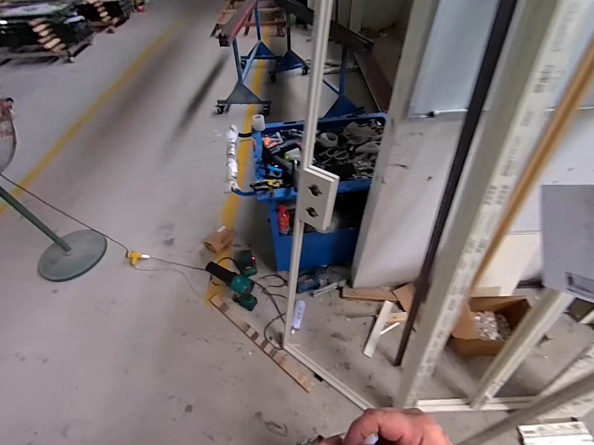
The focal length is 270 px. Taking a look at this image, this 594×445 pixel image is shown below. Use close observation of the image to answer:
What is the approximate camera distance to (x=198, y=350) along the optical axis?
1487mm

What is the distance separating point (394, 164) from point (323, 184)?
0.353 metres

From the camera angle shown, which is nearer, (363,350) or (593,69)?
(593,69)

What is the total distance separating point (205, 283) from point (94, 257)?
33.60 inches

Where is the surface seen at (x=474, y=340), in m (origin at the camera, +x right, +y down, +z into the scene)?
(0.854, 0.570, 1.308)

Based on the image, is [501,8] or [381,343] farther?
[381,343]

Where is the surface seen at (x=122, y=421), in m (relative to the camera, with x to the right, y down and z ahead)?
(-0.829, 0.946, 1.297)

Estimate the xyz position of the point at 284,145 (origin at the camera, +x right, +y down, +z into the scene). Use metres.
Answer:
(-0.062, -0.379, 1.334)

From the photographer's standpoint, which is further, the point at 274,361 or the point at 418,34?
the point at 274,361

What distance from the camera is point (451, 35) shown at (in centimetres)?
67.9

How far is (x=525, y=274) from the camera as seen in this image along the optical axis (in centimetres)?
144.3

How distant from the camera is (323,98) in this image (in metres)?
2.681

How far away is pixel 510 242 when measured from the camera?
4.756 ft

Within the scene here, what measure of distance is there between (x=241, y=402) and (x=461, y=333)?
1.128 m

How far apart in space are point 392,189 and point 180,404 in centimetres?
141.5

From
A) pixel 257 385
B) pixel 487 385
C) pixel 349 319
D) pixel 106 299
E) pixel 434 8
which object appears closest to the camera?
pixel 434 8

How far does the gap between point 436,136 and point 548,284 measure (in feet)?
1.758

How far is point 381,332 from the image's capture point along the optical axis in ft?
4.842

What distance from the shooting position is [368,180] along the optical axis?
121.0 cm

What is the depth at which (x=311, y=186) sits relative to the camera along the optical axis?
0.778 metres

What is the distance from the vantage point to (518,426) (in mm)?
1191

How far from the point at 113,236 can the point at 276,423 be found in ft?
5.313

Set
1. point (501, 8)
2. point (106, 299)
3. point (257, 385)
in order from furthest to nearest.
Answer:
1. point (106, 299)
2. point (257, 385)
3. point (501, 8)
